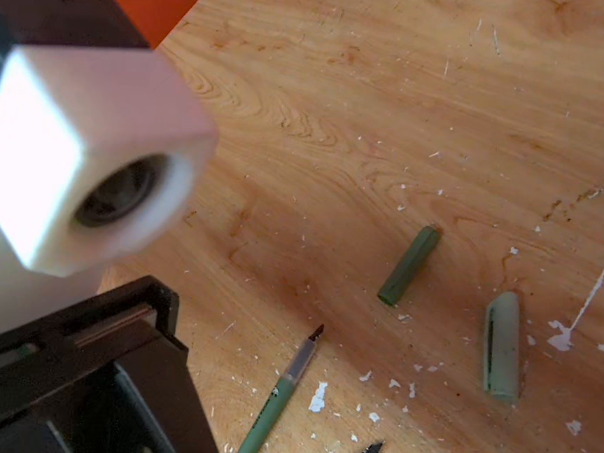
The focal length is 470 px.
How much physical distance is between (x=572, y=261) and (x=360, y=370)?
13.6cm

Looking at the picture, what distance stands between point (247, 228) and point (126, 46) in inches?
12.93

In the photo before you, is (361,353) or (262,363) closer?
(361,353)

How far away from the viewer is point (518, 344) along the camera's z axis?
0.918 ft

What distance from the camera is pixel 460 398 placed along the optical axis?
0.28m

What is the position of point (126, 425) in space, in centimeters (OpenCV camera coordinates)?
(-5.0, 5.3, 12.3)

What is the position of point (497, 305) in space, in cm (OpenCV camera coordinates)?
(11.0, 4.5, 29.3)

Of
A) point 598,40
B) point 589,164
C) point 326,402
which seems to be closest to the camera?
point 326,402

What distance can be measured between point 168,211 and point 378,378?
0.24 m

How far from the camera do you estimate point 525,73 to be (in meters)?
0.39

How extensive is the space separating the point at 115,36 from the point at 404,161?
322 millimetres

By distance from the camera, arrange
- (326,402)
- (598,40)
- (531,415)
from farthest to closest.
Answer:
1. (598,40)
2. (326,402)
3. (531,415)

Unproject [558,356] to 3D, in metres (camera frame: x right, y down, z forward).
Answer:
(0.137, 0.068, 0.278)

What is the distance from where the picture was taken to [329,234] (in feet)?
1.23

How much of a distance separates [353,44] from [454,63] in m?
0.10

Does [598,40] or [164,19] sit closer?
[598,40]

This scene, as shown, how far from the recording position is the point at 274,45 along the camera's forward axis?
0.53 metres

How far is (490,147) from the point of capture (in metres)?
0.36

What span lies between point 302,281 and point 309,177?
0.09 metres

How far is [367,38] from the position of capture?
47.5cm

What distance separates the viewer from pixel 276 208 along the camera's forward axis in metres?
0.41

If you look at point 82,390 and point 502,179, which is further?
point 502,179

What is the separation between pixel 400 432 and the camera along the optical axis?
11.10 inches
